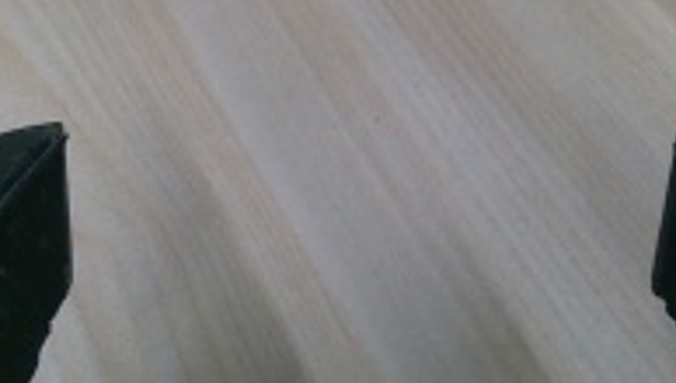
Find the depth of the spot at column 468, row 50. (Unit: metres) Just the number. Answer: 0.152
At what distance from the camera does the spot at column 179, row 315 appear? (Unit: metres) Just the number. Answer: 0.131
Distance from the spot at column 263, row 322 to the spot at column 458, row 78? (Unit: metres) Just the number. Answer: 0.060
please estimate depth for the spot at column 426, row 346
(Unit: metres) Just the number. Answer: 0.131
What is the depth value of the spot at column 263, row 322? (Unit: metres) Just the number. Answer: 0.132
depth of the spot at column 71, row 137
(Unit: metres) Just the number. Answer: 0.142
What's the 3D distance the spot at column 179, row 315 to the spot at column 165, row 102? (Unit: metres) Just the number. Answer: 0.041
